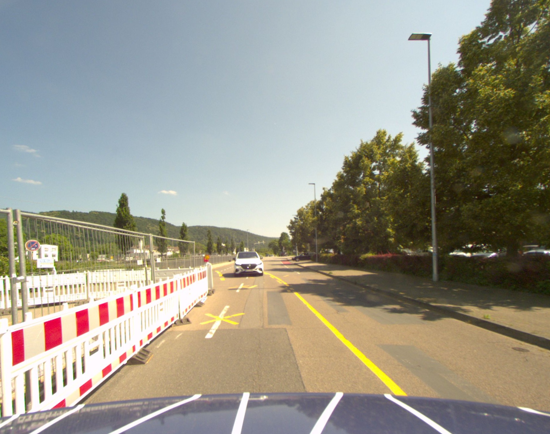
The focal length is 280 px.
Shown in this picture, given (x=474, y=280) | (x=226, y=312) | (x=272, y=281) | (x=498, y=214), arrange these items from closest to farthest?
(x=226, y=312), (x=498, y=214), (x=474, y=280), (x=272, y=281)

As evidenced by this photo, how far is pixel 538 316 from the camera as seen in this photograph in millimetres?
6513

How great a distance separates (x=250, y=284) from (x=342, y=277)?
548cm

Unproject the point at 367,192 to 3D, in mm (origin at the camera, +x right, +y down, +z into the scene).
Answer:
(7371, -1817, 23953)

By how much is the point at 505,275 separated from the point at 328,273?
10112mm

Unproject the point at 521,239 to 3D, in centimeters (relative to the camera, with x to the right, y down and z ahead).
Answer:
(990, 104, 1229)

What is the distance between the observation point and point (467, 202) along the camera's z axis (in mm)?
12097

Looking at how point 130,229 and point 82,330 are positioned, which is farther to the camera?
point 130,229

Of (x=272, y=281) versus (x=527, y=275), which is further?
(x=272, y=281)

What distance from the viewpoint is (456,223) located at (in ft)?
39.8

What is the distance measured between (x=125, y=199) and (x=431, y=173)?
18354 mm

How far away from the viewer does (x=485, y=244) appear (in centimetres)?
1164

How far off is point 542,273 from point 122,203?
2117cm

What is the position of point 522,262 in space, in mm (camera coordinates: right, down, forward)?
(7059, 1396, 8644)

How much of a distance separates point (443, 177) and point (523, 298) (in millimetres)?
5328

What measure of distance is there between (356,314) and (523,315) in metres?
3.57

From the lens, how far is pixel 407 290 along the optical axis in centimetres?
1072

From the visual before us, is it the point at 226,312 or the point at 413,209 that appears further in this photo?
the point at 413,209

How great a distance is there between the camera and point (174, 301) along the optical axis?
5567mm

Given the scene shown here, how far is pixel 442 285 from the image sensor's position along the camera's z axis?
1145cm

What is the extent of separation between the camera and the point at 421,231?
13.5m

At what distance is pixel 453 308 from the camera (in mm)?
7577

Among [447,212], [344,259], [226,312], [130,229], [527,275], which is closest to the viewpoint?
[226,312]
